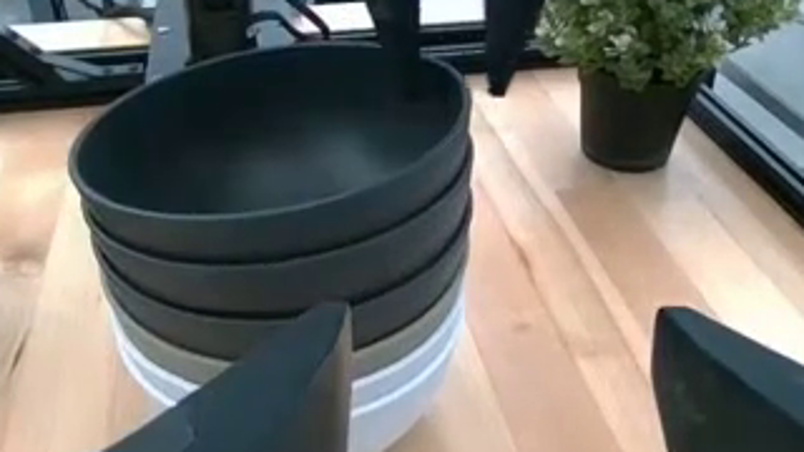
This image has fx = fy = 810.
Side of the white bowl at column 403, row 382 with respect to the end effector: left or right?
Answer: In the photo, the white bowl at column 403, row 382 is found to the left of the gripper.
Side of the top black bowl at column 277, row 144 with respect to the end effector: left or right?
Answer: In the photo, the top black bowl at column 277, row 144 is found to the left of the gripper.
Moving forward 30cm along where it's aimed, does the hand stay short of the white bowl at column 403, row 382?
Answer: no
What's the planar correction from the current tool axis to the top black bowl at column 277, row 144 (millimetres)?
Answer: The in-plane displacement from the gripper axis to the top black bowl at column 277, row 144 amounts to 80mm to the left and 45mm down.
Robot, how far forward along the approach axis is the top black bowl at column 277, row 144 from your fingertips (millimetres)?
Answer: Ignoring sideways offset, the top black bowl at column 277, row 144 is ahead of the fingertips along the approach axis by 272mm.
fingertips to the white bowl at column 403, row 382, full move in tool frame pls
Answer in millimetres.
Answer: In the end effector's own frame, reaching the white bowl at column 403, row 382 takes a move of 19mm to the left, 108mm down and 166mm forward.
